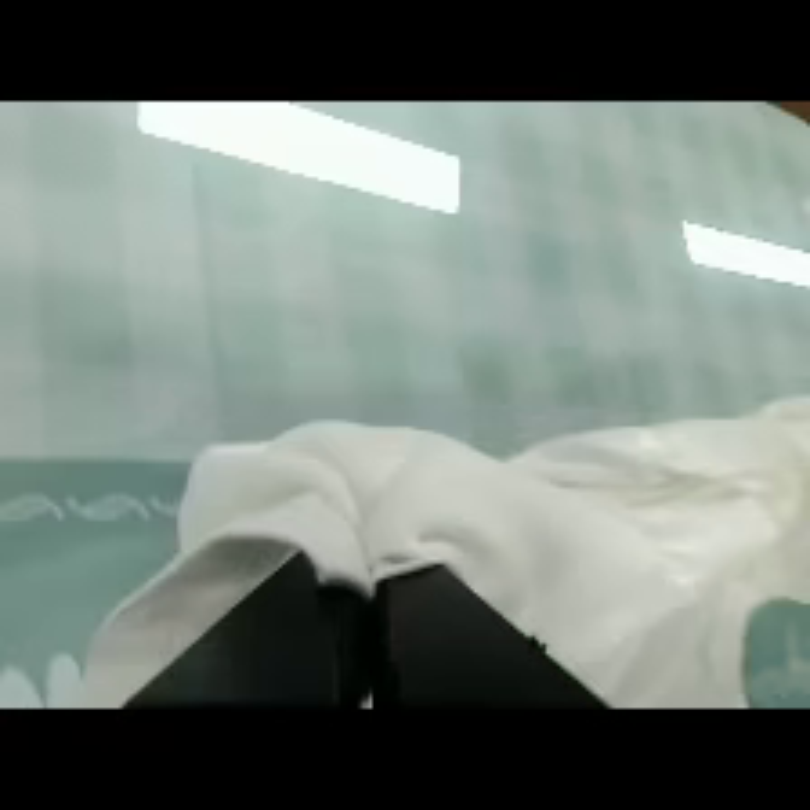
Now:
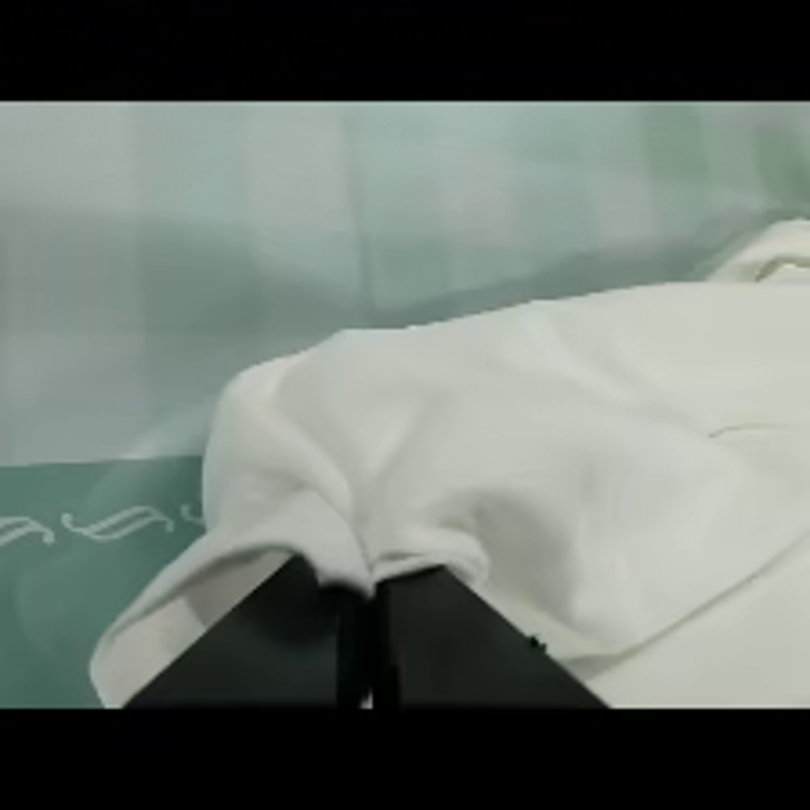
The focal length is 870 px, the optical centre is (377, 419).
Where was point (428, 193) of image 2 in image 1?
[265, 267]
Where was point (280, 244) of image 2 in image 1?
[146, 298]
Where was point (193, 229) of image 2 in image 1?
[78, 283]
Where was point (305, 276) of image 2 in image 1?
[165, 323]
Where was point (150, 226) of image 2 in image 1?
[44, 278]
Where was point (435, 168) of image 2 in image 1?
[272, 249]
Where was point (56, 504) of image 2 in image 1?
out of view
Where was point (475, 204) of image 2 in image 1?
[303, 277]
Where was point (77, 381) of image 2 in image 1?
out of view
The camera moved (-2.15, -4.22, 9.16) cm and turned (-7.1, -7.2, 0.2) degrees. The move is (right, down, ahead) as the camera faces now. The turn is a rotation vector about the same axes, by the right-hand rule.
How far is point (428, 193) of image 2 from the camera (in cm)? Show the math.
Same point in image 1: (265, 267)
Lens distortion: small
With the camera's turn undone = (265, 267) rotated by (7.1, 7.2, -0.2) degrees = (373, 155)
Shift in x = 373 - 428 = -55 px
Pixels from centre = 373 - 377 = -4 px
Depth = (focal length * move right - pixels from centre * move ahead) / shift = (870 * (-2.15) - (-4) * 9.16) / (-55) = (-1870.5 - (-36.64)) / (-55) = -1833.86 / (-55) = 33.3 cm
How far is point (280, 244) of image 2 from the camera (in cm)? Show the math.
Same point in image 1: (146, 298)
Lens distortion: small
With the camera's turn undone = (146, 298) rotated by (7.1, 7.2, -0.2) degrees = (255, 191)
Shift in y = 191 - 244 = -53 px
Pixels from centre = 191 - 419 = -228 px
Depth = (focal length * move down - pixels from centre * move ahead) / shift = (870 * (-4.22) - (-228) * 9.16) / (-53) = (-3671.4 - (-2088.48)) / (-53) = -1582.92 / (-53) = 29.9 cm
